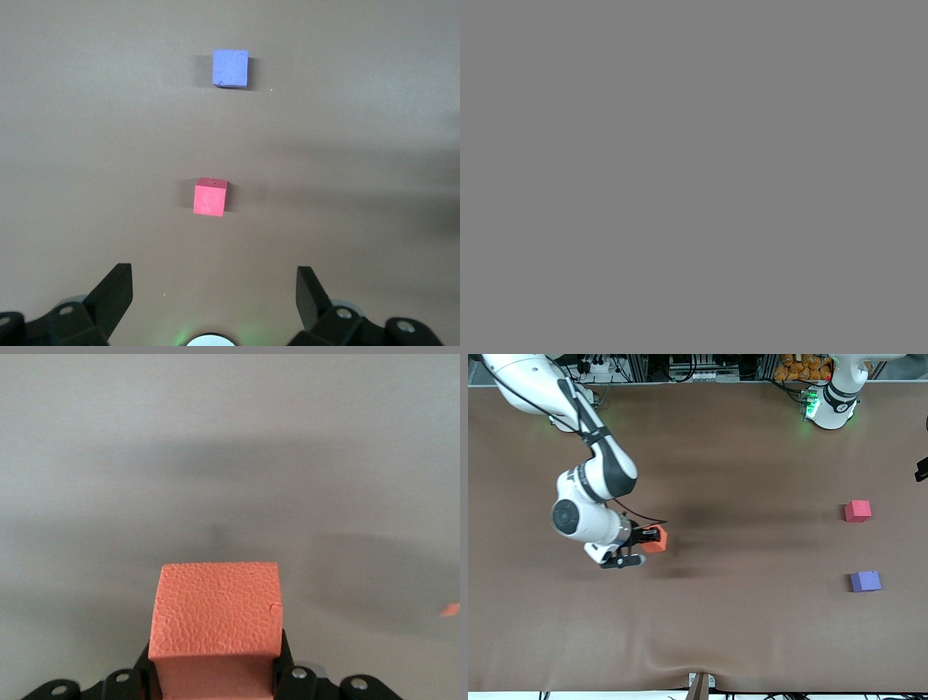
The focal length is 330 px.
Input: How far does the surface at x=408, y=442 sit from the orange block seen at x=216, y=618 (metres)?
Output: In the real scene, the orange block seen at x=216, y=618 and the surface at x=408, y=442 are separated by 0.193 meters, point to point.
Input: How much farther off is the surface at x=21, y=558 than the surface at x=324, y=379 (metres)?
Output: The offset in depth of the surface at x=21, y=558 relative to the surface at x=324, y=379 is 0.177 meters.
Input: Where along the depth axis is the surface at x=88, y=381, counting from the camera (metres)?
Output: The camera sees the surface at x=88, y=381 at a depth of 0.317 meters.
